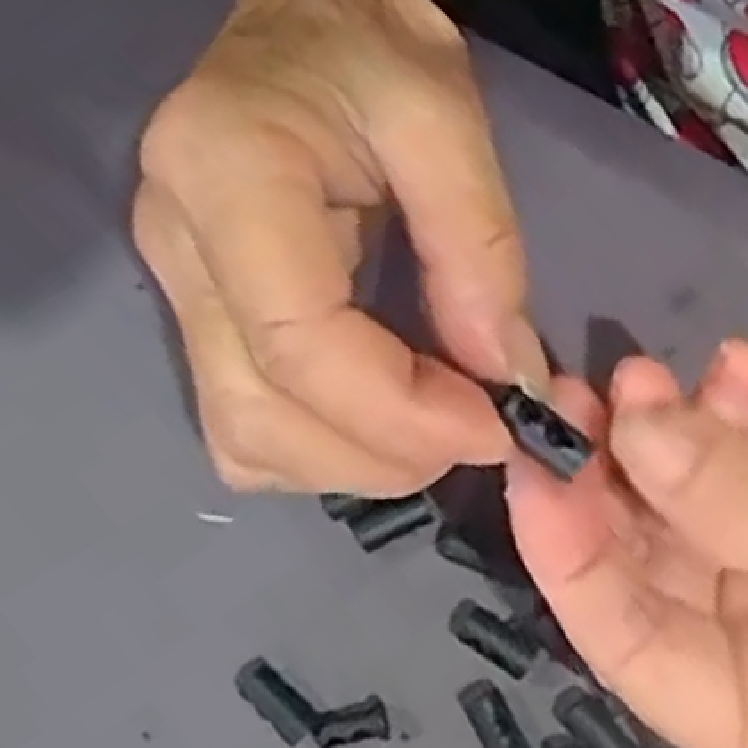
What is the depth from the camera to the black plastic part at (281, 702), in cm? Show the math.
Edges: (242, 665), (310, 736)
Actual size across the line of sight ~ 2.3 cm
Size in the image = sqrt((310 - 242)**2 + (736 - 665)**2) = 98 px
Focal length ~ 1200 px
Depth = focal length * actual size / size in the image = 1200 * 2.3 / 98 = 28.2 cm
